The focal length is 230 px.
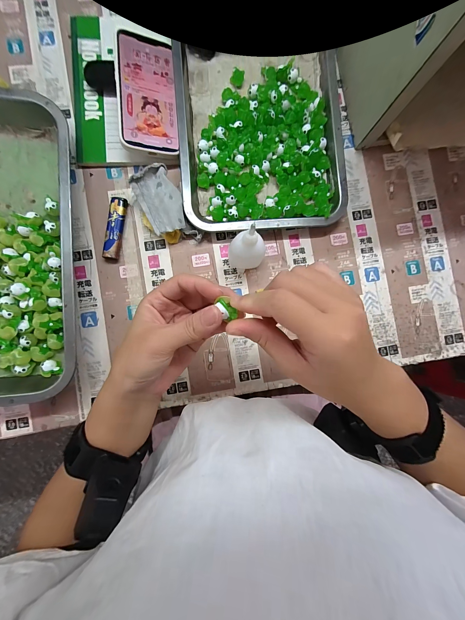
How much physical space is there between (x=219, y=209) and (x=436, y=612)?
13.55 inches

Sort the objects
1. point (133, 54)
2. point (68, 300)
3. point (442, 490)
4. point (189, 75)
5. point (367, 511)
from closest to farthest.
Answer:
point (367, 511) → point (442, 490) → point (68, 300) → point (133, 54) → point (189, 75)

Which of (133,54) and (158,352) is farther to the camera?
(133,54)

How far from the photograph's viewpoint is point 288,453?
0.536ft

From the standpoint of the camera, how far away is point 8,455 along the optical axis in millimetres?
1159

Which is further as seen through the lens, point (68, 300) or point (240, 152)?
point (240, 152)

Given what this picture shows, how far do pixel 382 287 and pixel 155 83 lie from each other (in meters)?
0.40

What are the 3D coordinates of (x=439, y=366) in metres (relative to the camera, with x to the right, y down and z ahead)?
(0.786, 0.215, 0.871)

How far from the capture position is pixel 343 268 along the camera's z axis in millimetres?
316

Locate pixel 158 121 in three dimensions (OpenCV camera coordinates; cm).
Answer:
(-9.4, -24.2, 29.4)

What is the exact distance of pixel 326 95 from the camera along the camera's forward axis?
0.31 m

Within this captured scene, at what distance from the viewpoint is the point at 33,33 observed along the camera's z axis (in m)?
0.32

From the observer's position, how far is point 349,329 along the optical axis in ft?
0.43

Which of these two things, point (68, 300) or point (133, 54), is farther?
point (133, 54)

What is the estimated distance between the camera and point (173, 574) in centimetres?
10.8

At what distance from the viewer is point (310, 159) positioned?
11.99 inches

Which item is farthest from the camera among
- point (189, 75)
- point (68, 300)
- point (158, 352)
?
point (189, 75)

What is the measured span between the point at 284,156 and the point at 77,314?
13.39 inches

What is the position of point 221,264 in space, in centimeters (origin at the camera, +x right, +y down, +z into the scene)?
(-1.5, -6.0, 30.7)

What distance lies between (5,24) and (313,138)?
1.482ft

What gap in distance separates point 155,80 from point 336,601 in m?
0.49

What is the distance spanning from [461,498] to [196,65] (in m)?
0.56

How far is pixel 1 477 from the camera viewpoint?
1.18m
